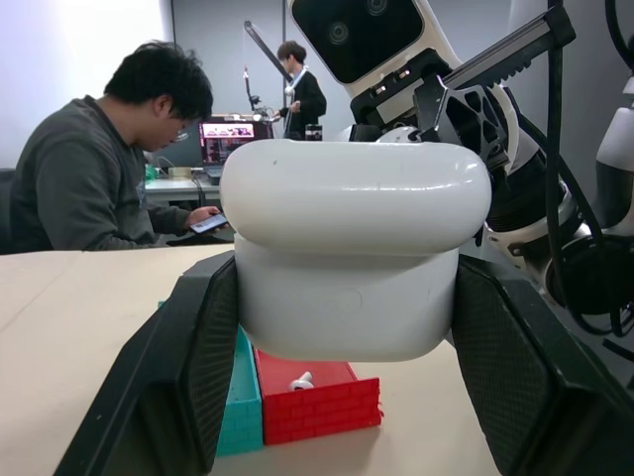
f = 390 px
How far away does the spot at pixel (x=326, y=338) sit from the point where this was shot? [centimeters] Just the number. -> 8.9
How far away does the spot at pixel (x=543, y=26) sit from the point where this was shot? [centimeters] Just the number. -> 11.6
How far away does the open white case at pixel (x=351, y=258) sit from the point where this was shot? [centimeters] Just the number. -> 8.3
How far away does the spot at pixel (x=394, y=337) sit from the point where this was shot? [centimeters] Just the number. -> 8.7
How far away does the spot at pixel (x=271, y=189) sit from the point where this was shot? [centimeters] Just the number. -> 7.5
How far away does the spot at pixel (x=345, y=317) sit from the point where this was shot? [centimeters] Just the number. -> 8.7
